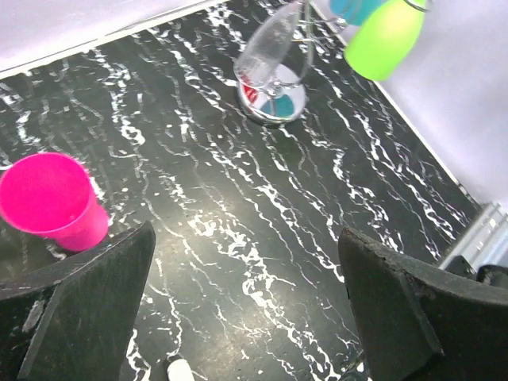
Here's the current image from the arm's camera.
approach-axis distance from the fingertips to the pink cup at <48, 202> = 0.153 m
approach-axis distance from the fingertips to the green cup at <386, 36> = 0.344 m
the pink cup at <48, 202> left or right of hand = Left
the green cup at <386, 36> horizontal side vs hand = Right
